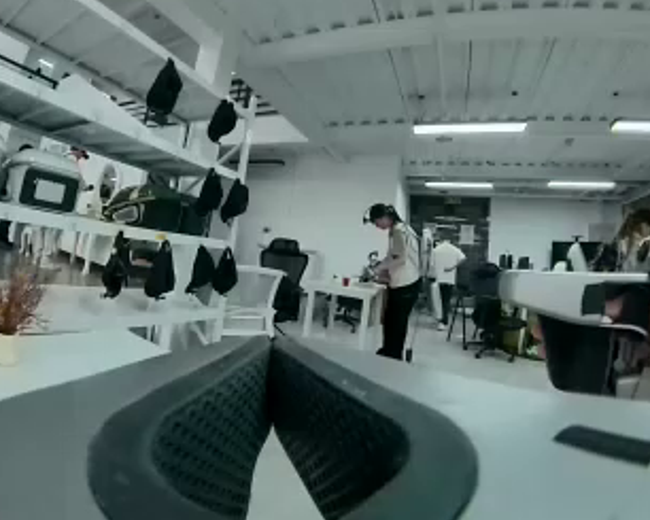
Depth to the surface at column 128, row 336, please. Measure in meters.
1.02m
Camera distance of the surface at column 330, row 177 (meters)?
5.34m
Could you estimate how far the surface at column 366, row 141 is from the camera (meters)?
4.85m
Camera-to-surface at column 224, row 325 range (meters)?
2.10m
